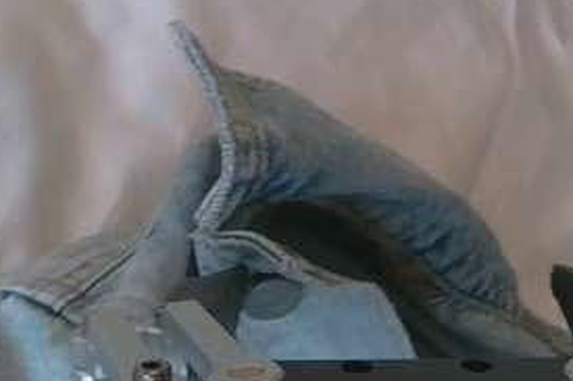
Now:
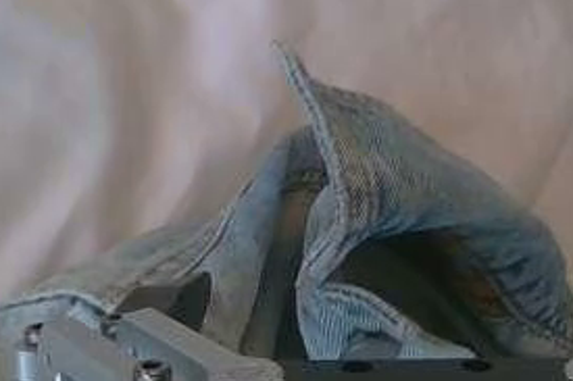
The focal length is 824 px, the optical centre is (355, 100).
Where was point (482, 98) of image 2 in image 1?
[404, 101]
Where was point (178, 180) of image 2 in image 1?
[107, 194]
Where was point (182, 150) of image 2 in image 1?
[109, 167]
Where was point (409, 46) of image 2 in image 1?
[326, 58]
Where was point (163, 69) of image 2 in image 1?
[82, 93]
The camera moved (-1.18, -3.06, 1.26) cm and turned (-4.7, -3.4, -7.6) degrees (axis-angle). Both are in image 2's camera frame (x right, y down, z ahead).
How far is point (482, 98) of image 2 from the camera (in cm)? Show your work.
Same point in image 1: (404, 101)
Lens distortion: small
Without the rotation = (404, 101) rotated by (4.7, 3.4, 7.6) degrees = (457, 43)
Parallax in y = 43 − 98 = -55 px
Pixels from centre = 43 − 100 = -57 px
Depth = (focal length × move down − pixels from centre × move ahead) ÷ parallax = (824 × (-3.06) − (-57) × 1.26) ÷ (-55) = (-2521.44 − (-71.82)) ÷ (-55) = -2449.62 ÷ (-55) = 44.5 cm
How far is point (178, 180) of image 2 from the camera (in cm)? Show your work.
Same point in image 1: (107, 194)
Lens distortion: small
Without the rotation = (107, 194) rotated by (4.7, 3.4, 7.6) degrees = (155, 96)
Parallax in y = 96 − 180 = -84 px
Pixels from centre = 96 − 100 = -4 px
Depth = (focal length × move down − pixels from centre × move ahead) ÷ parallax = (824 × (-3.06) − (-4) × 1.26) ÷ (-84) = (-2521.44 − (-5.04)) ÷ (-84) = -2516.4 ÷ (-84) = 30.0 cm
